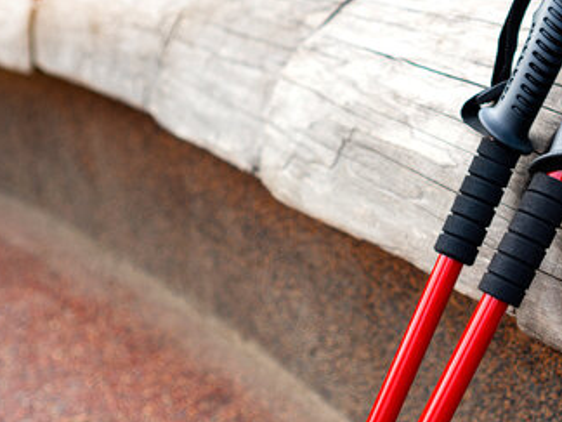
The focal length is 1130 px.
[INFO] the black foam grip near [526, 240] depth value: 84.2 centimetres
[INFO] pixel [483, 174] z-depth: 88.2 centimetres
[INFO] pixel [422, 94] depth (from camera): 104.2 centimetres
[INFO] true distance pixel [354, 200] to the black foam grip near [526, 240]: 27.5 centimetres
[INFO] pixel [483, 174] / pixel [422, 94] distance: 17.9 centimetres
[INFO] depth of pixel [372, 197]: 106.1 centimetres
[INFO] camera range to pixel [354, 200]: 108.0 centimetres
